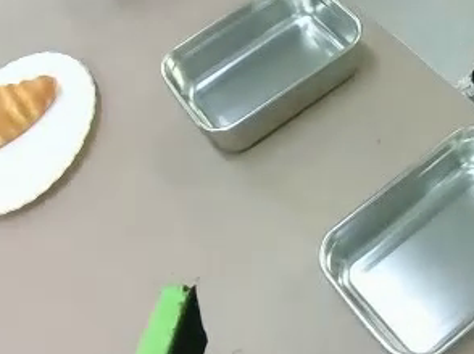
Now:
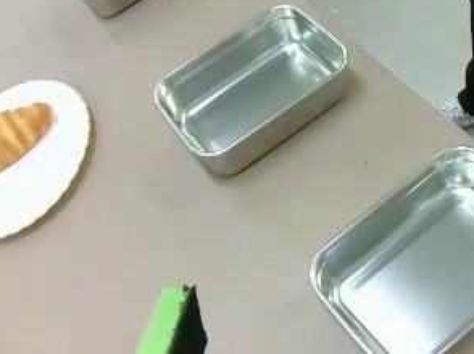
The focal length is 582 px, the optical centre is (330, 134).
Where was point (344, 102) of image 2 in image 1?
[356, 77]
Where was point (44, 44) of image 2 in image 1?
[50, 16]
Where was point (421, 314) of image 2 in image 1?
[433, 298]
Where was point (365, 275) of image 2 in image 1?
[376, 257]
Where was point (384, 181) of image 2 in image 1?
[397, 159]
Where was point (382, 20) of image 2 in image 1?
out of view
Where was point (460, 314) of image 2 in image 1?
out of view
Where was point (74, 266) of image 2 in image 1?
[77, 243]
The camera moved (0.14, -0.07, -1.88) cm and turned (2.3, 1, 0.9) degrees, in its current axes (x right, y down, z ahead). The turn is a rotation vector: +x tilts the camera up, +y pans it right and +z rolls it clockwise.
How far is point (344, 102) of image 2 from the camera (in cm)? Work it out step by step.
Same point in image 1: (356, 77)
Lens distortion: small
Corrected for the turn = (356, 77) rotated by (-2.3, -1, -0.9) degrees = (345, 100)
Shift in y = 100 - 102 = -2 px, too small to triangulate
Depth by eye ≈ 60.9 cm
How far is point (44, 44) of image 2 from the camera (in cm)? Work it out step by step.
Same point in image 1: (50, 16)
Lens distortion: too large to triangulate
Depth by eye ≈ 74.7 cm
